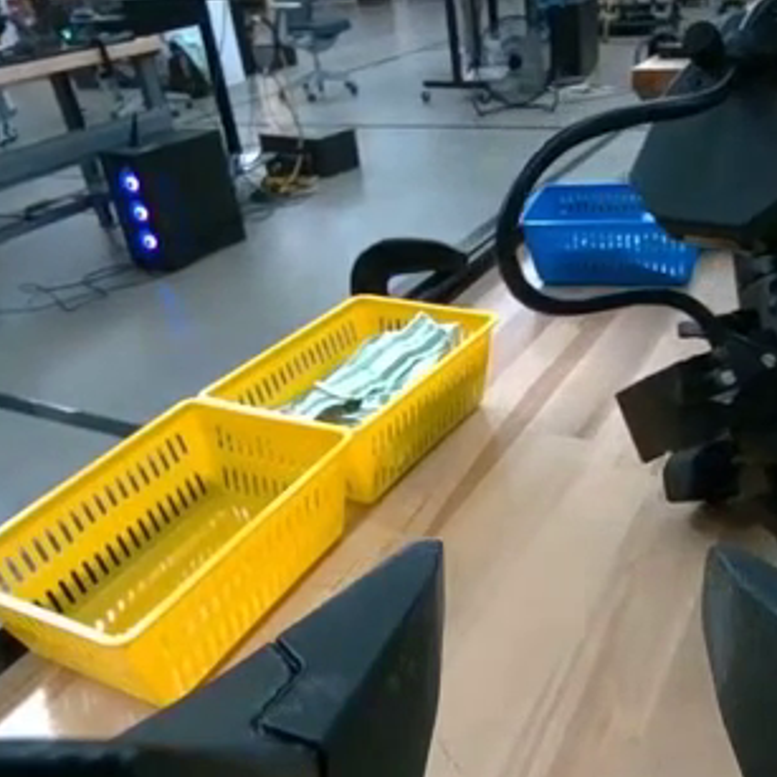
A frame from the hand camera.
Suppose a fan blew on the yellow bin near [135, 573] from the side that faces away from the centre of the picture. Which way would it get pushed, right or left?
Right.
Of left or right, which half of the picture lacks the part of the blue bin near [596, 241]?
Left.
